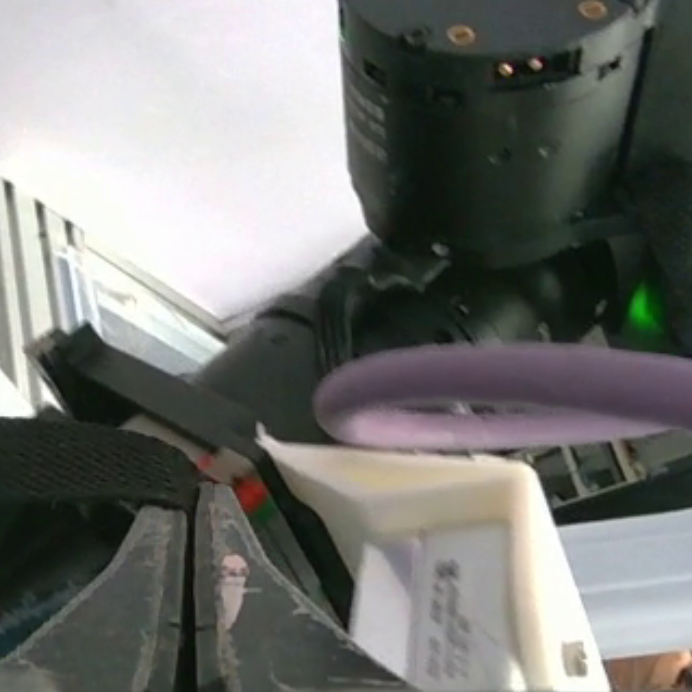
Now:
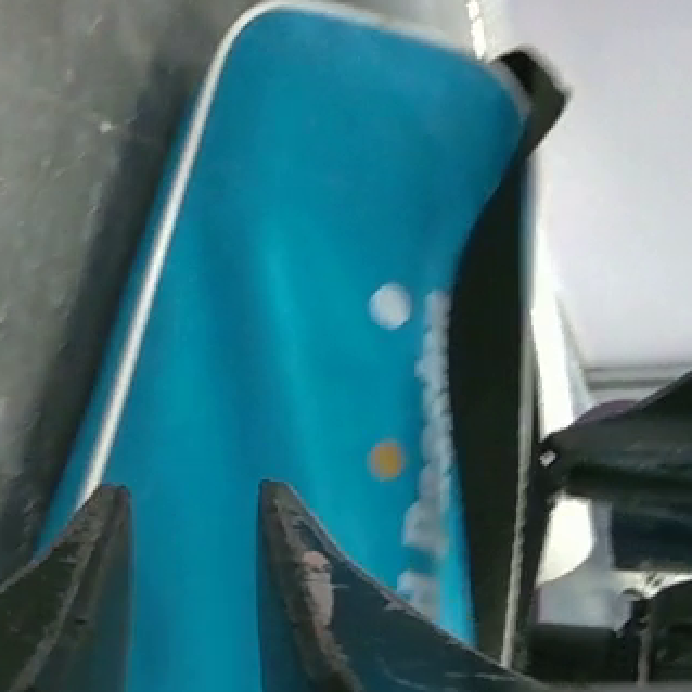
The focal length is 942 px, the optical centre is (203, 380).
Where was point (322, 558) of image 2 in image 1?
on the gripper
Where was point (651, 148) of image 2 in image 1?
[126, 130]
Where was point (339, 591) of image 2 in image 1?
on the gripper
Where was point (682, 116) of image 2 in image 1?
[130, 95]
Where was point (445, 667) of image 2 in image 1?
on the gripper
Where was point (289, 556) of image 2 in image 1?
on the gripper
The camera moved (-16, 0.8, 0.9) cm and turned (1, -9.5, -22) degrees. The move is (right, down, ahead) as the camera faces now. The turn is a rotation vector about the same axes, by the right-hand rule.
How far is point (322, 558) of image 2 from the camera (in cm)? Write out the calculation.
Same point in image 1: it moves with the camera, so can't triangulate
Depth by eye ≈ 10.7 cm
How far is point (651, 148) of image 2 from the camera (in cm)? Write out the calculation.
Same point in image 1: (126, 130)
Lens distortion: small
With the camera's turn undone = (126, 130) rotated by (-1, 9.5, 22) degrees = (375, 164)
Disparity in x = 375 − 651 = -276 px
Pixels from centre = 375 − 203 = 172 px
Depth = (focal length × move right − pixels from centre × move ahead) ÷ disparity = (942 × (-16) − 172 × 0.9) ÷ (-276) = (-15072 − 154.8) ÷ (-276) = -15226.8 ÷ (-276) = 55.2 cm
